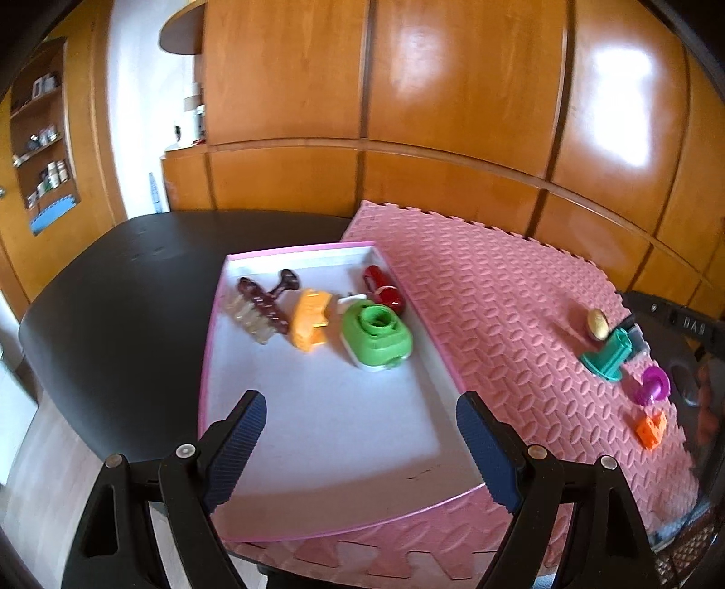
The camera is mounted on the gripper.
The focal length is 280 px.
Side to side, the width of the small orange block at (308,320) is about 3.2 centimeters.
In camera coordinates, the small orange block at (308,320) has a depth of 23.9 centimeters.
The small orange block at (308,320) and the white tray at (353,448) sit about 11.4 centimeters from each other.
Seen from the camera, the white tray at (353,448) lies at a depth of 18.6 centimeters.
